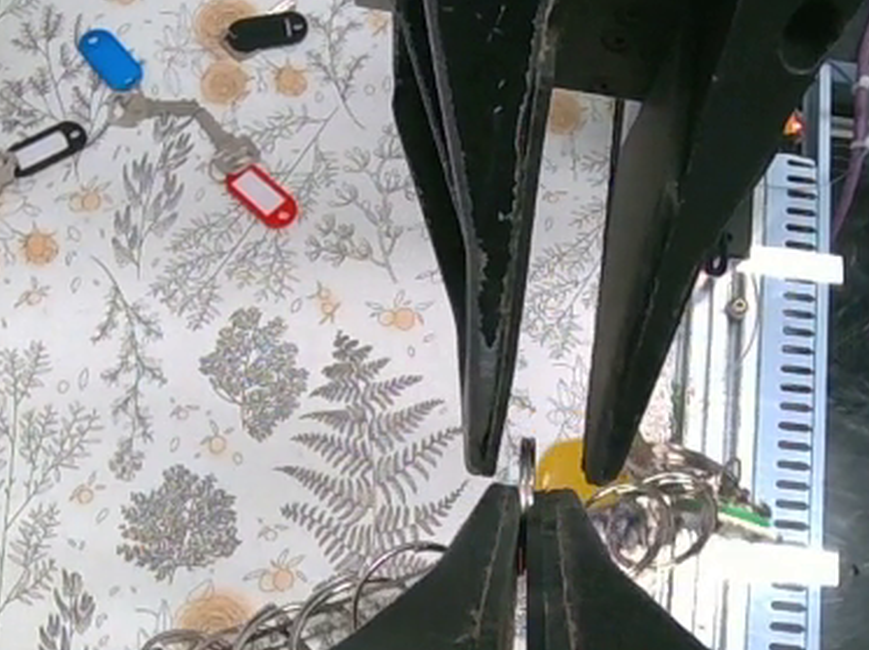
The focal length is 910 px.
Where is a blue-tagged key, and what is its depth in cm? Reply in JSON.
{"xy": [119, 68], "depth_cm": 53.1}
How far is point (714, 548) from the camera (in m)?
0.487
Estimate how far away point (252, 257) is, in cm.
51.1
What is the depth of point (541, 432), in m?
0.498
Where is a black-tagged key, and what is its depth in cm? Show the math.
Position in the image: (280, 29)
Endpoints: (224, 40), (306, 23)
Span in the image = sqrt((306 - 224)^2 + (40 - 23)^2) = 84 px
True span ≈ 5.0 cm
Depth = focal length * true span / span in the image = 910 * 5.0 / 84 = 54.2 cm
